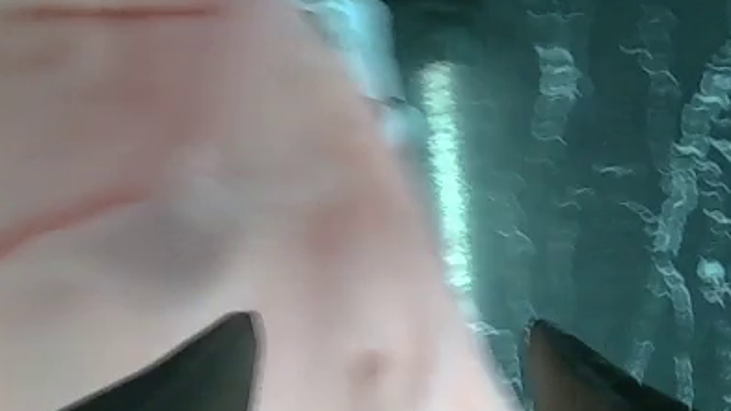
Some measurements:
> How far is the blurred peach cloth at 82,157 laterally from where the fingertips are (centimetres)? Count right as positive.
-6.6
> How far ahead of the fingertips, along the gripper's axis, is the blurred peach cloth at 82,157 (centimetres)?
3.0
